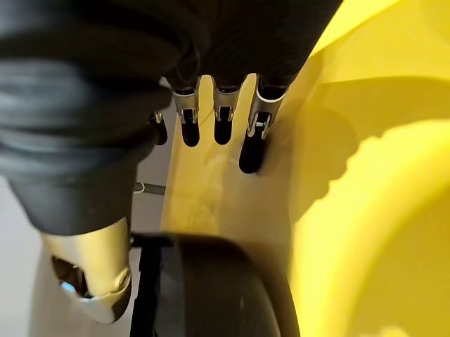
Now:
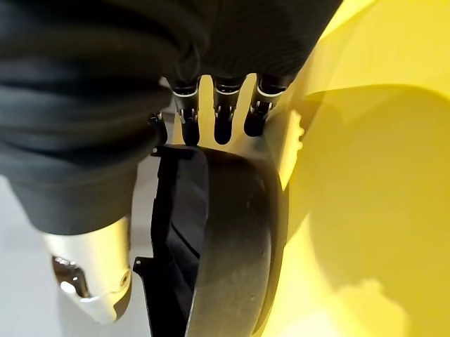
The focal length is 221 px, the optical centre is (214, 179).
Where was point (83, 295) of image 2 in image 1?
on the gripper
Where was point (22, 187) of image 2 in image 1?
on the gripper
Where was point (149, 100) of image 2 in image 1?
on the gripper
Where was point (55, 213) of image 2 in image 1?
on the gripper
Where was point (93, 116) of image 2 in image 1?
on the gripper
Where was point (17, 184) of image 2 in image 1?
on the gripper
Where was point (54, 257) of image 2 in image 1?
on the gripper
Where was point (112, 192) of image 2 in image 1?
on the gripper
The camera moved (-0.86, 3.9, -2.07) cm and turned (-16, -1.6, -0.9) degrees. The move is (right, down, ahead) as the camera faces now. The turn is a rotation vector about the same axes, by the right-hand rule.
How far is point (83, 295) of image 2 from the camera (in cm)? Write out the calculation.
Match in image 1: it moves with the camera, so can't triangulate
Depth ≈ 9.6 cm
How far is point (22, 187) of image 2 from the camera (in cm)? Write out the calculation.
Match in image 1: it moves with the camera, so can't triangulate
Depth ≈ 6.0 cm
